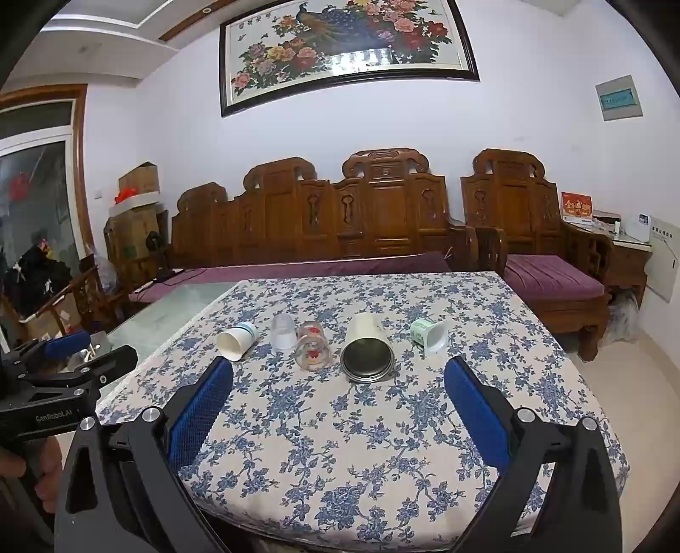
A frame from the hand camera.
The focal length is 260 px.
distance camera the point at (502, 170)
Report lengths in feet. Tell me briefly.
Roughly 4.1 ft from the viewpoint.
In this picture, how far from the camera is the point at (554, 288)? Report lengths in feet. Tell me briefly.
Depth: 2.7 ft.
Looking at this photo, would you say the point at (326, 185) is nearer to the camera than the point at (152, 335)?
No.
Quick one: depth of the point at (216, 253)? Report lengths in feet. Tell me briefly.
5.9 ft or so.
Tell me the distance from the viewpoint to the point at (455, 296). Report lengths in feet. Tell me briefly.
Looks like 2.3 ft.
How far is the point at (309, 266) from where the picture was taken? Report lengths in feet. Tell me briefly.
Depth: 4.9 ft.
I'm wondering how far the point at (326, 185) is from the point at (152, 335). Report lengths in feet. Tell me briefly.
Around 4.2 ft.
